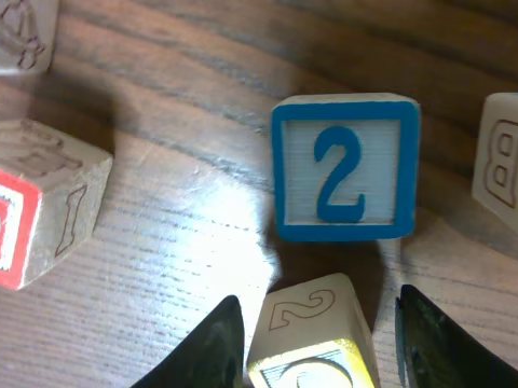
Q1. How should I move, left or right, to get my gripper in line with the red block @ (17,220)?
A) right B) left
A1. B) left

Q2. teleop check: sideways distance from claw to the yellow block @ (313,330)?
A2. Right: 0.001 m

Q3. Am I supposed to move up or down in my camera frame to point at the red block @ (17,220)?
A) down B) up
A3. B) up

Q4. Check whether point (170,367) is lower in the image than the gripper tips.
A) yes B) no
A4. A) yes

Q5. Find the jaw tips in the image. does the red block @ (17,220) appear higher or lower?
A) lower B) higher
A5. B) higher

